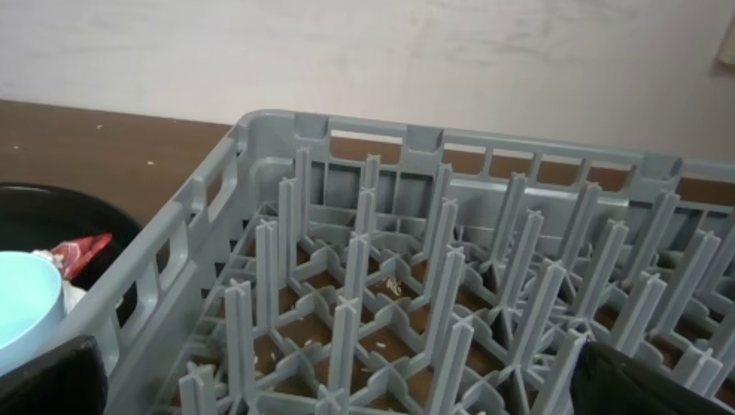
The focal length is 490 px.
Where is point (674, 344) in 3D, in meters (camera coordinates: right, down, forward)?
(0.204, 0.091, 0.340)

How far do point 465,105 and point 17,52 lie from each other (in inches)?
23.44

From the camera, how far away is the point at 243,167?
0.386 metres

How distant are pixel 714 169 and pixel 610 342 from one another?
0.610 feet

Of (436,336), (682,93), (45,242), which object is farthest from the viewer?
(682,93)

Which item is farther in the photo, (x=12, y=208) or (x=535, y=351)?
(x=12, y=208)

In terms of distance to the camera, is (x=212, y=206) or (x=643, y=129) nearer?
(x=212, y=206)

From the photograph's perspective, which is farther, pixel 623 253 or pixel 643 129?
pixel 643 129

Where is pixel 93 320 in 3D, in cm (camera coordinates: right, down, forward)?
(-11.4, 4.7, 19.5)

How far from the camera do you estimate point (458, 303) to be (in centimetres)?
33.9

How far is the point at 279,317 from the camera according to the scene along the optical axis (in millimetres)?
320

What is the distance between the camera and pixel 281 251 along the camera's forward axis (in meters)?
0.342

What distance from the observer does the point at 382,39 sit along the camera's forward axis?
0.565m

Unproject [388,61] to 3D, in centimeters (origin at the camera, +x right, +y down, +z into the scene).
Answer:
(2.4, -17.5, 57.9)

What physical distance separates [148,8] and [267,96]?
0.179 metres

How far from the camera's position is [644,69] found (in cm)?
56.3

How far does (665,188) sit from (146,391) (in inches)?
16.05

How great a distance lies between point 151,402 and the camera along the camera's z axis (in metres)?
0.251

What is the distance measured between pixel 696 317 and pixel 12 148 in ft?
2.203

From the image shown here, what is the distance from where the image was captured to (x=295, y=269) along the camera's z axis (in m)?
0.359

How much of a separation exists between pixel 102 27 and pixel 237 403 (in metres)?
0.534

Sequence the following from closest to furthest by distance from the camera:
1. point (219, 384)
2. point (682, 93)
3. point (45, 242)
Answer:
point (219, 384) < point (45, 242) < point (682, 93)

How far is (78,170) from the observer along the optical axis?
49.0 cm
